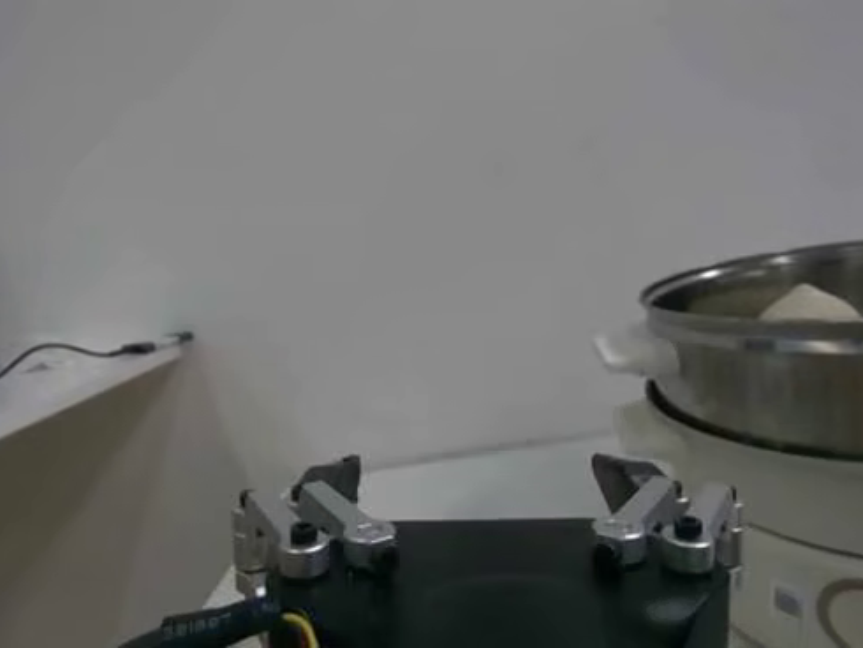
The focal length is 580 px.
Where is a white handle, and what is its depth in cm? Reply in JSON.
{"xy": [636, 351], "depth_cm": 38.0}
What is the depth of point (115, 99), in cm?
70.3
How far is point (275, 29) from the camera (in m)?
0.68
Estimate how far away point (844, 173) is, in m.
0.68
